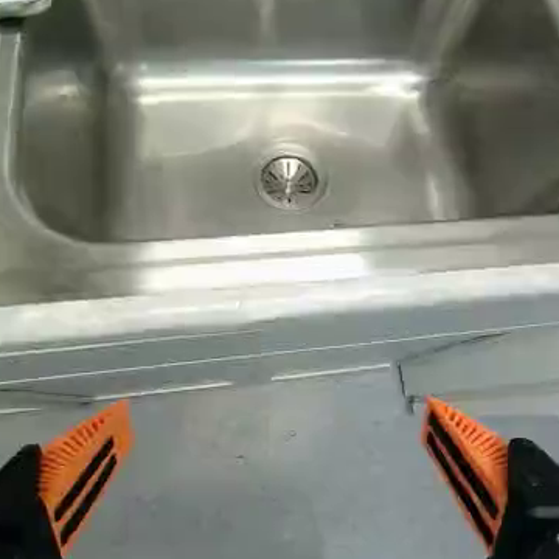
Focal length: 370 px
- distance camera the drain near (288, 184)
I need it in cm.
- 53.5 cm.
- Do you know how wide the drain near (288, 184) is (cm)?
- 8.4 cm.
